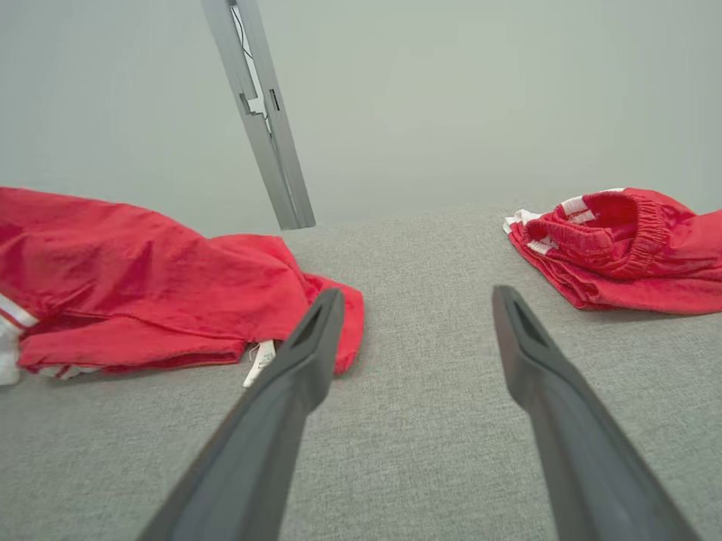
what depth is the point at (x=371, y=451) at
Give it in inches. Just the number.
7.9
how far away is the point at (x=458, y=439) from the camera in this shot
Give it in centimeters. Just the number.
19.7
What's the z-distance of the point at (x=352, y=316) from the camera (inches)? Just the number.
11.1
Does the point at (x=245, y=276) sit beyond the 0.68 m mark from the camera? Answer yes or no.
No
